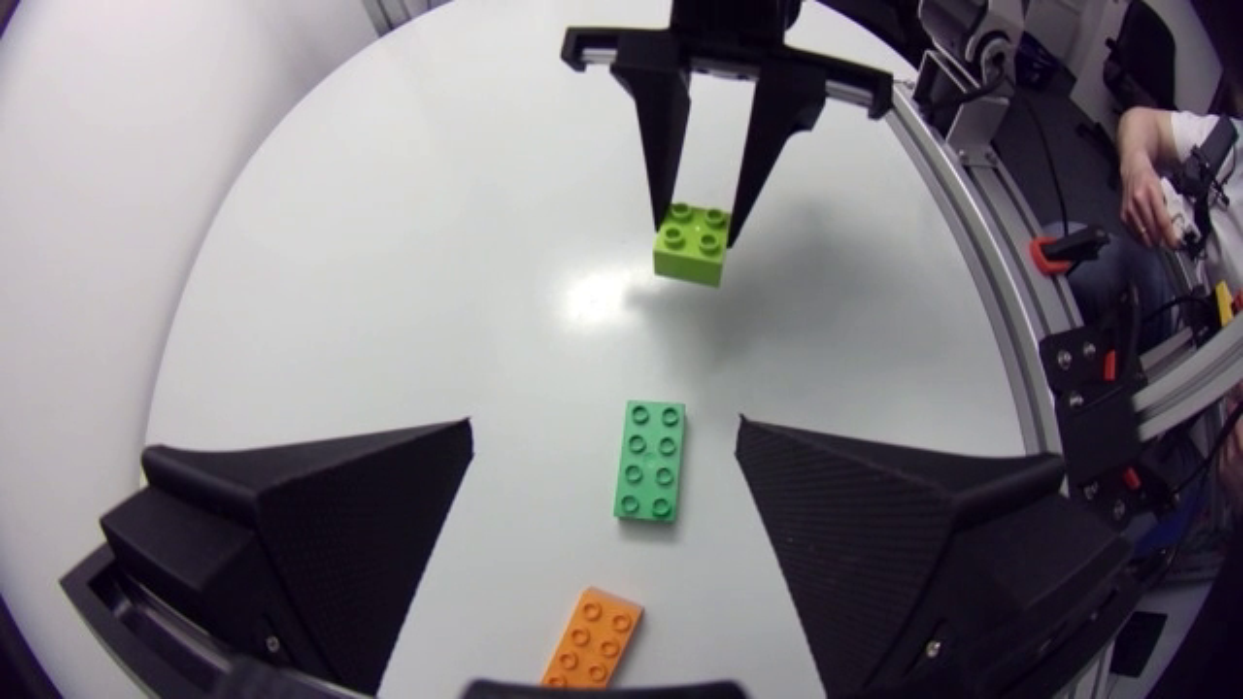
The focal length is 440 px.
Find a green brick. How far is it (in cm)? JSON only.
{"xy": [651, 463], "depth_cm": 21.8}
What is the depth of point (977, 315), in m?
0.236
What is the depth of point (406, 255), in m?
0.336
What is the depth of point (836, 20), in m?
0.438
